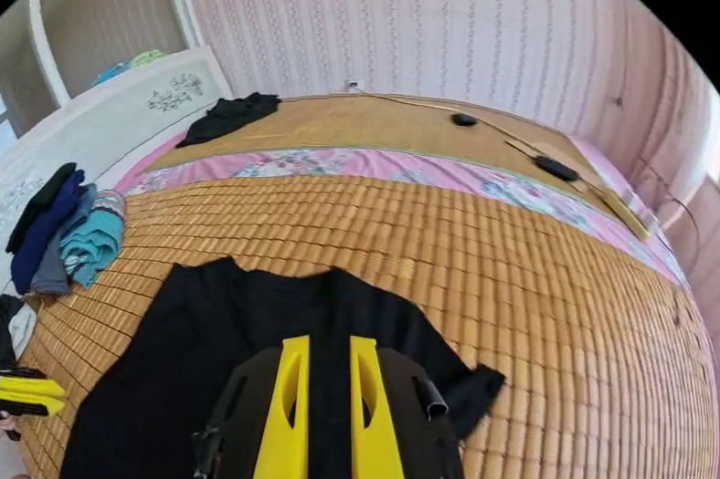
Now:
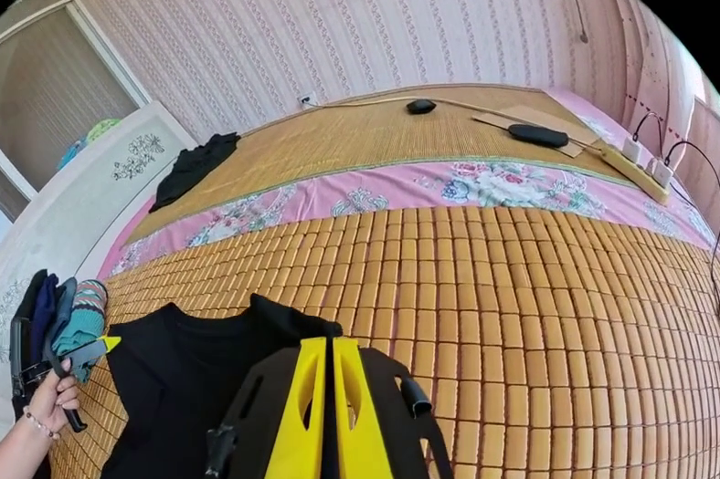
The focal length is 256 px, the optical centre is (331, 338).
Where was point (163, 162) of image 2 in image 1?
[197, 105]
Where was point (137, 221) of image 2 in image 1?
[160, 153]
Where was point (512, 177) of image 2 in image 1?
[532, 191]
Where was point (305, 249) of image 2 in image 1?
[370, 197]
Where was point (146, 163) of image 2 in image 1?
[182, 101]
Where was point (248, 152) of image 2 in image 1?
[294, 115]
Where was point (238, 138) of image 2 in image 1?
[280, 101]
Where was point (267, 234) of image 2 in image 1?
[329, 180]
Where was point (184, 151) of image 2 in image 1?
[222, 100]
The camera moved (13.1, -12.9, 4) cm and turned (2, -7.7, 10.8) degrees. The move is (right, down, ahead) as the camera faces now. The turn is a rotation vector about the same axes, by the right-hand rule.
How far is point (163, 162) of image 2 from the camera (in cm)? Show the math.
In image 1: (197, 105)
Lens distortion: too large to triangulate
Depth by eye ≈ 116.8 cm
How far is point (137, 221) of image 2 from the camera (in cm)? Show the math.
In image 1: (160, 153)
Lens distortion: too large to triangulate
Depth by eye ≈ 108.4 cm
